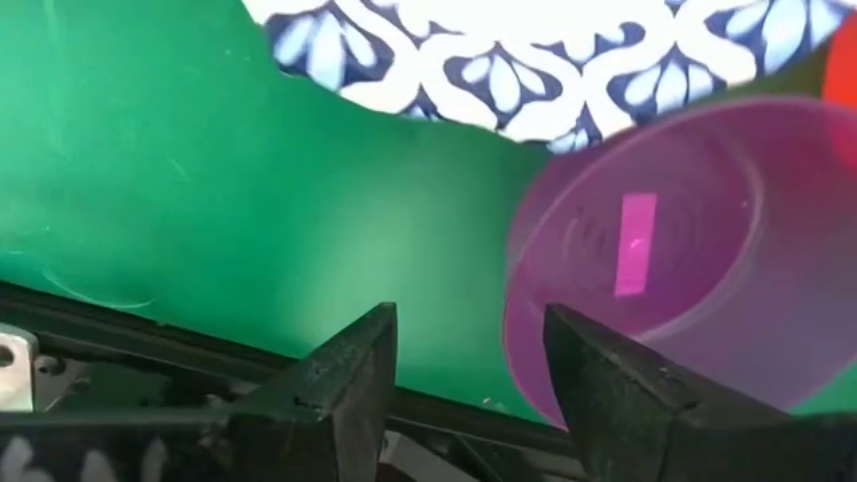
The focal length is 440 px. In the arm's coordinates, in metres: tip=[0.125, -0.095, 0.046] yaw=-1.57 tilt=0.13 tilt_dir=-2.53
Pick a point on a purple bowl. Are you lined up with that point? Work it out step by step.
Purple bowl: at (670, 269)
Where the gripper would land: (451, 241)
Gap right in the picture ≈ 0.083 m
Gap up in the picture ≈ -0.015 m
Picture right, in the arm's axes = (cos(yaw), sin(yaw)) = (cos(-1.57), sin(-1.57)) = (0.001, -1.000)
Picture up, in the arm's axes = (-sin(yaw), cos(yaw)) = (1.000, 0.001)
Move = gap right * picture right + gap up * picture up = 0.083 * (0.001, -1.000) + (-0.015) * (1.000, 0.001) = (-0.015, -0.083) m
Goal = tip + move = (0.125, -0.095) + (-0.015, -0.083) = (0.110, -0.178) m
Length of the move = sqrt((-0.015)^2 + (-0.083)^2) = 0.084 m
Lined up (within 0.02 m)? 0.084 >= 0.02, so no
